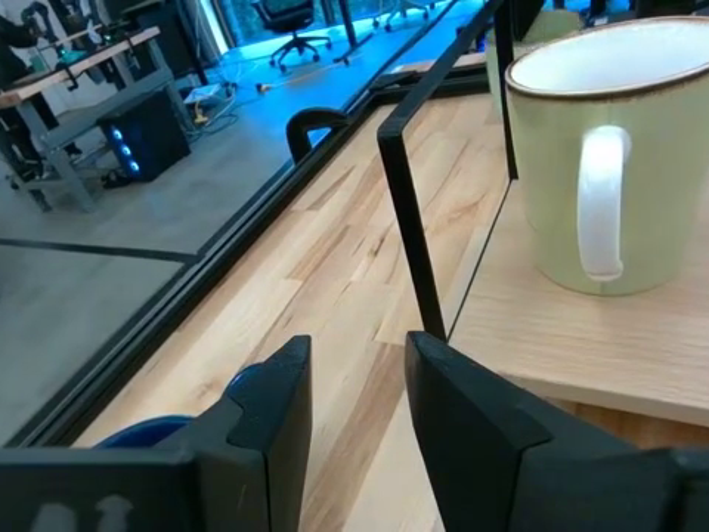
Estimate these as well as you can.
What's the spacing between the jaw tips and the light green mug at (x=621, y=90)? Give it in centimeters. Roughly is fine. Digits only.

17

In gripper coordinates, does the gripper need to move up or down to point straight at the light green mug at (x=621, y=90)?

up

